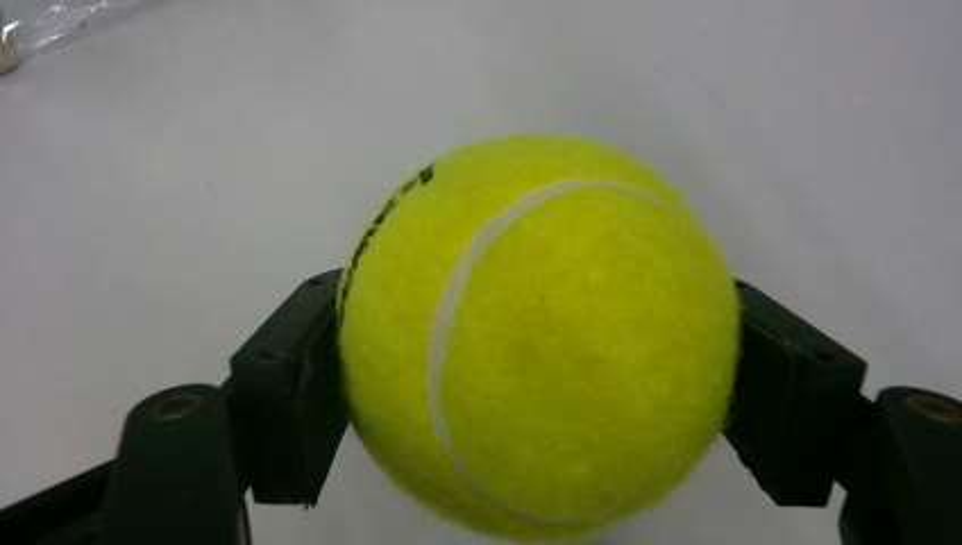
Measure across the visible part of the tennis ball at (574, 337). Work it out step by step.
True size ≈ 5.7 cm
Edges: (341, 337), (736, 337)
Size in pixels = 736 - 341 = 395 px
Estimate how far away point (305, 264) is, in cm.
16.0
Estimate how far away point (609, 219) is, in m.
0.06
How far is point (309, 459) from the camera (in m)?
0.07
